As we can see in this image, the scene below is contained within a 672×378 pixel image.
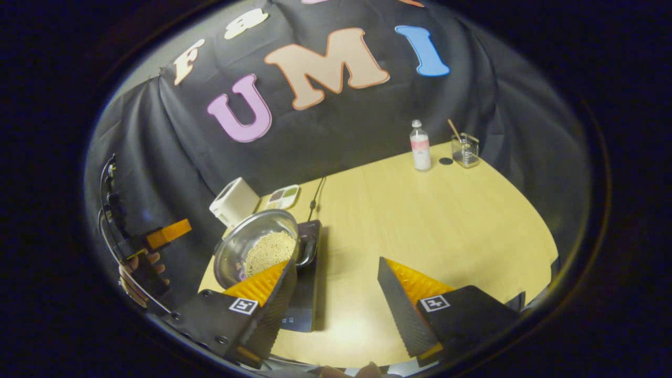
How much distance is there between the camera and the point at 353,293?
0.289 m

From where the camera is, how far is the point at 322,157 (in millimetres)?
656

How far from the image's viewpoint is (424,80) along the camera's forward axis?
419 mm

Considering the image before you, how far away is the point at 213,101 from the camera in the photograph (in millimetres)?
440

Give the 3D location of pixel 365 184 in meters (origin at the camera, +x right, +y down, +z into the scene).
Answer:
(0.101, -0.037, 0.587)

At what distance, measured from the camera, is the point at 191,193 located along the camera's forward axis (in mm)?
578

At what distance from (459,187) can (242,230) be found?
0.634 metres

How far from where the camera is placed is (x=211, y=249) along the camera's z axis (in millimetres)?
688

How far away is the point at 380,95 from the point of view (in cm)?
48.2

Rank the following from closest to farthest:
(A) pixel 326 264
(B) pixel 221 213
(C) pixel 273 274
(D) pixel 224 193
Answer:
1. (C) pixel 273 274
2. (A) pixel 326 264
3. (B) pixel 221 213
4. (D) pixel 224 193

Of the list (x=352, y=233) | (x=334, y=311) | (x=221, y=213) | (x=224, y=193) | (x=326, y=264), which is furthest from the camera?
(x=224, y=193)

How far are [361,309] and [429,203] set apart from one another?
343 millimetres

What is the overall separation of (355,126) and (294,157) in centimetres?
27.4

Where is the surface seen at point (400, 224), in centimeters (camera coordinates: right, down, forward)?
(16.0, 9.0, 39.4)

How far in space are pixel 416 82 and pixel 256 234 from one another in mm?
776

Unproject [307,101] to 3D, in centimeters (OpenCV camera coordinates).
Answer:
(-10.2, -36.0, 49.9)

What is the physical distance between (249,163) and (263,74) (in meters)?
0.424

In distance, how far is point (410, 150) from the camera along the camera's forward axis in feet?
2.118

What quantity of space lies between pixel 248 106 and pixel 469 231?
32.03 inches

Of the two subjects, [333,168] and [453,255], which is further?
[333,168]

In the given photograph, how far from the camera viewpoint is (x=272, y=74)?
0.414 m

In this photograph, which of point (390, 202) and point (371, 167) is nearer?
point (390, 202)

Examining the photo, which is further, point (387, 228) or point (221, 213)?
point (221, 213)
